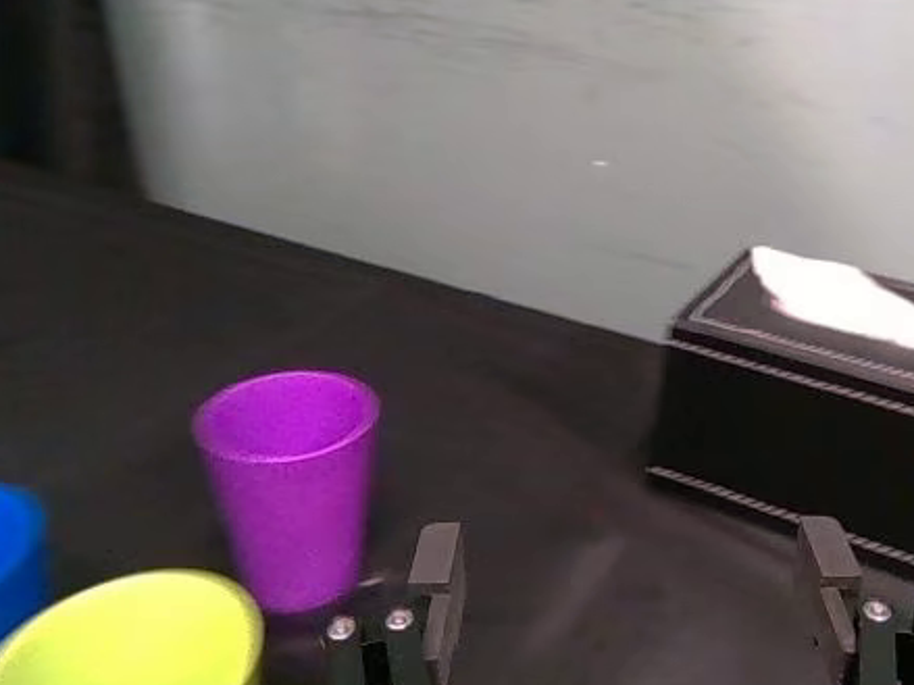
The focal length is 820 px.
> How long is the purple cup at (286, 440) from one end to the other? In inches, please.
3.7 in
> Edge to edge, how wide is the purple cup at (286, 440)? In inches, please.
2.3 in
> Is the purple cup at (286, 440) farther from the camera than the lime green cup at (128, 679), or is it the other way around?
the purple cup
